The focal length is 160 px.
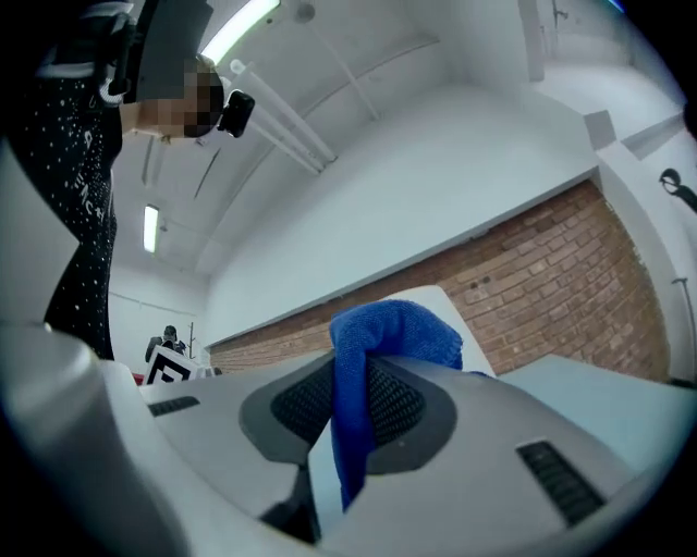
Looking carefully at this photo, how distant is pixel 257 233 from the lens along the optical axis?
2.095 m

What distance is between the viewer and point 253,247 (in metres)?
2.045

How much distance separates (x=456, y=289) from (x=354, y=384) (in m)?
0.859

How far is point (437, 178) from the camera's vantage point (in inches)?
33.14

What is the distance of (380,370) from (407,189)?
1.090 metres

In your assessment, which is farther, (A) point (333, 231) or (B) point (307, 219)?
(B) point (307, 219)

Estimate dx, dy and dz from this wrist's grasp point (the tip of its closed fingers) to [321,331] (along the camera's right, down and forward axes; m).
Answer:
(-0.208, 0.375, 1.067)

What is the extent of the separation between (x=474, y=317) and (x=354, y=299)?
70.9 centimetres

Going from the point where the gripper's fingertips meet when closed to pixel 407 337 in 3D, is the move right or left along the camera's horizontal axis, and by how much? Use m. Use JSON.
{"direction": "right", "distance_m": 0.044}

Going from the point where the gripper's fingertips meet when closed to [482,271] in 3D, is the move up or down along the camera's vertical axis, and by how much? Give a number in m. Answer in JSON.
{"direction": "up", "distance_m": 0.065}

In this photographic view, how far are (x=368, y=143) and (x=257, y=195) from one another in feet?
5.410

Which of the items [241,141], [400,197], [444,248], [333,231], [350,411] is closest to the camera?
[350,411]

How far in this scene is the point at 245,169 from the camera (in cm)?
169.5

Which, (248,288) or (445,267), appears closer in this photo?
(445,267)

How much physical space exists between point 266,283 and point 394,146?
5.661ft

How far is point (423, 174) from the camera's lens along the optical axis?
35.60 inches

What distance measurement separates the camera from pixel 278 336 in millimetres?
1444

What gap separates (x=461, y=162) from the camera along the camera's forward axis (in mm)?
773

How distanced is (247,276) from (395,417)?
2258 mm

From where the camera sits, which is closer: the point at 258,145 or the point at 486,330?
the point at 486,330

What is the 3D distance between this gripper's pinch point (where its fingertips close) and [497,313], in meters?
0.874

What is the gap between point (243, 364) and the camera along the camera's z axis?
5.653 ft

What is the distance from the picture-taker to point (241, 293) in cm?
189.2

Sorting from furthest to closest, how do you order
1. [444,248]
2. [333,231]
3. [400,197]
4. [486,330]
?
1. [333,231]
2. [400,197]
3. [444,248]
4. [486,330]

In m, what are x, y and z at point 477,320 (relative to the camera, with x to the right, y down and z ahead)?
(0.609, 0.225, 0.661)

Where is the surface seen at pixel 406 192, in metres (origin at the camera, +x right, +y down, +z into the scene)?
(0.350, -0.513, 0.939)

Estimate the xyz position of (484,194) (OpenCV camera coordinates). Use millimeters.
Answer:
(690, -413, 664)
